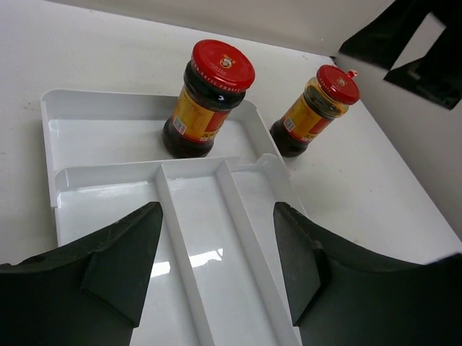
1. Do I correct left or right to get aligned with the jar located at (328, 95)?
I'd say right.
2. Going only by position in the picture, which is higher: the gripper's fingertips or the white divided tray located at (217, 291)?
The gripper's fingertips are higher in the picture.
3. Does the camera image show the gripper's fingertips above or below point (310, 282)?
The gripper's fingertips appear above point (310, 282) in the camera image.
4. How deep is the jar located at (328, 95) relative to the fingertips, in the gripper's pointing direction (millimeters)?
Around 221 mm forward.
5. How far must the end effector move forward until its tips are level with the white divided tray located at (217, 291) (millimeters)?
Roughly 10 mm.
